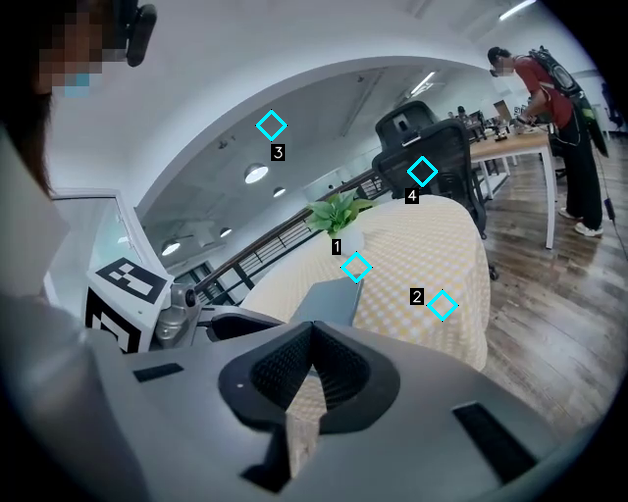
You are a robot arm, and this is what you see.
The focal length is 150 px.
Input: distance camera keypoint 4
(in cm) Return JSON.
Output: {"value_cm": 60.1}
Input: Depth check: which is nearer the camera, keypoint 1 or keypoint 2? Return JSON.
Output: {"value": "keypoint 2"}
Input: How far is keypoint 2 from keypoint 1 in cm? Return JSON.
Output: {"value_cm": 23.5}
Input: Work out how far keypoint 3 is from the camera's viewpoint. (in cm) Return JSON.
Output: {"value_cm": 271.0}
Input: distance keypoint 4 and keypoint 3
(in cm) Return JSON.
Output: {"value_cm": 354.5}
